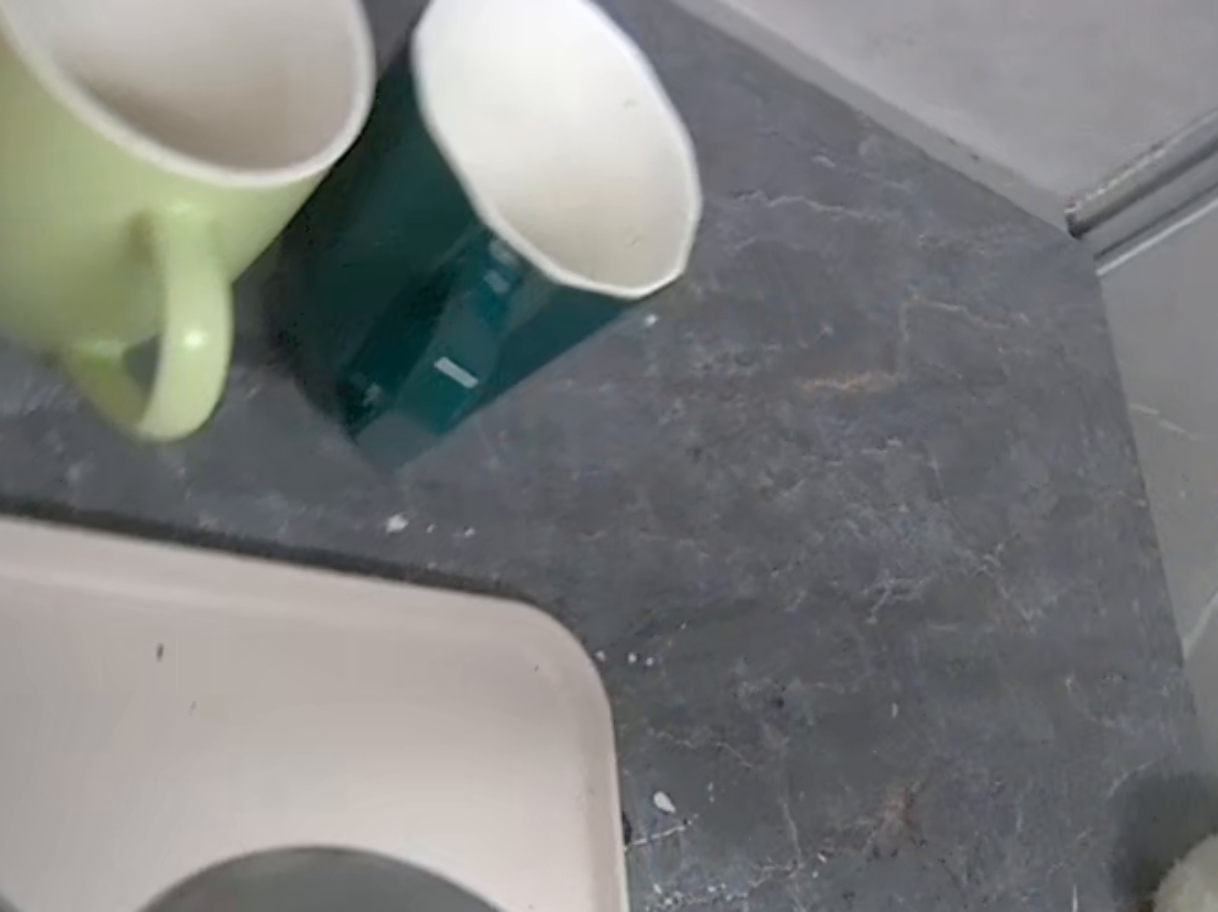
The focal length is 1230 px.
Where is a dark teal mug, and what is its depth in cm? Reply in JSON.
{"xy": [462, 217], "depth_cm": 28.3}
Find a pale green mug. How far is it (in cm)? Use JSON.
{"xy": [108, 180], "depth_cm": 24.4}
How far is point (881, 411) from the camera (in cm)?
55.9
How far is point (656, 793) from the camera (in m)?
0.408
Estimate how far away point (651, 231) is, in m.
0.329
